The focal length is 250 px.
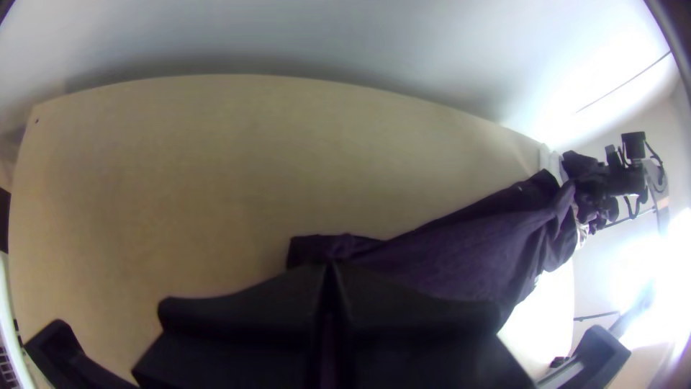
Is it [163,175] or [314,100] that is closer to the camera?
[163,175]

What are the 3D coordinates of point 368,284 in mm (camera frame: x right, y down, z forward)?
(11, 24, 66)

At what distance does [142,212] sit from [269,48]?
28.6 centimetres

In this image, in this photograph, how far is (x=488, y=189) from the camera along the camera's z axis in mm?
343

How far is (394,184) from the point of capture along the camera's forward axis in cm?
26.7

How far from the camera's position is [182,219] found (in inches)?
7.00

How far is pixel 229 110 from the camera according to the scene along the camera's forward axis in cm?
21.9

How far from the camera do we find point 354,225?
0.235m

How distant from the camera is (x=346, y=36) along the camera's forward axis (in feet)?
1.047

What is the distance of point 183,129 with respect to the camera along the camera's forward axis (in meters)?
0.196

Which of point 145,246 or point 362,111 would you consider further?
point 362,111

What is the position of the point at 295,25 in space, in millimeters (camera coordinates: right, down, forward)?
(-45, -241, 282)

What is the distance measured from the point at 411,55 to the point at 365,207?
1.043 ft

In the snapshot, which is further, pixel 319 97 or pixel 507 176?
pixel 507 176

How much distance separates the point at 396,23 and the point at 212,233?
1.234 feet

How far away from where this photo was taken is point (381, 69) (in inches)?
15.95

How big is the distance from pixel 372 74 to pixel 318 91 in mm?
206
